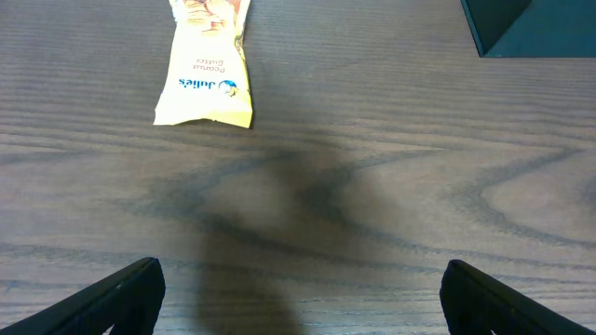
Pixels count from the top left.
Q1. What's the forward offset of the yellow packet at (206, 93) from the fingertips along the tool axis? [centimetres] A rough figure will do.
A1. 14 centimetres

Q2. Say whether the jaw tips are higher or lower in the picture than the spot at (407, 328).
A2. higher

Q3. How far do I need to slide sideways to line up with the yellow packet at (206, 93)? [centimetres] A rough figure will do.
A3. left: 6 centimetres

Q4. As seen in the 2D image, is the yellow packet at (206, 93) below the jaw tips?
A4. no

